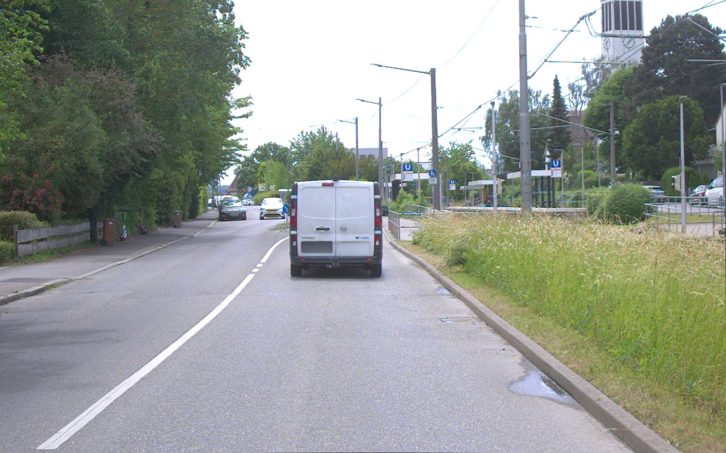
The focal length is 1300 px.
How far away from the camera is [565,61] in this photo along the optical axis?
133ft

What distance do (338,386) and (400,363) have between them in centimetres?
158

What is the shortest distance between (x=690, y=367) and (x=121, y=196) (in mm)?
37803

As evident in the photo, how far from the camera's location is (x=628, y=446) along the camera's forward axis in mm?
8153

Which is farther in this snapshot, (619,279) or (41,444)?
(619,279)

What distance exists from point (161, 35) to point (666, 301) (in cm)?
3770

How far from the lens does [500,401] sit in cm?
993

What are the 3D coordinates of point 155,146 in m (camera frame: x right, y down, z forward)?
(-7.07, -2.59, 44.58)

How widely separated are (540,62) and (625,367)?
1200 inches

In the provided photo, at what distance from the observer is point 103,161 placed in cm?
3679

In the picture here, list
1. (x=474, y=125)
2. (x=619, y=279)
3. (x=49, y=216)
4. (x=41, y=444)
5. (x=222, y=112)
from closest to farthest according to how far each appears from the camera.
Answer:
1. (x=41, y=444)
2. (x=619, y=279)
3. (x=49, y=216)
4. (x=222, y=112)
5. (x=474, y=125)

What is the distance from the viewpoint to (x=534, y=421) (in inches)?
353

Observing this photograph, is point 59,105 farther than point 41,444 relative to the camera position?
Yes

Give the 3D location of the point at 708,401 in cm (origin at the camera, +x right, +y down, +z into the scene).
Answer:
(239, 122, 889)

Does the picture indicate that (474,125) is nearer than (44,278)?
No

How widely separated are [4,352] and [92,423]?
5.30 meters

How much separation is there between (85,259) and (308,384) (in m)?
23.2

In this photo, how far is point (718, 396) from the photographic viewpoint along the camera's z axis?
28.9ft

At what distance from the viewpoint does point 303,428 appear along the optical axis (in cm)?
872

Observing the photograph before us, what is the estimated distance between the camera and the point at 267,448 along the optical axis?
806 cm

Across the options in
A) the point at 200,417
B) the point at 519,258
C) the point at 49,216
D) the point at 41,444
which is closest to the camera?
the point at 41,444

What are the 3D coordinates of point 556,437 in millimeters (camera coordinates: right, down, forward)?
(1272, 1391, 8412)

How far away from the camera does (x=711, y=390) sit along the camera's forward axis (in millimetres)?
9023
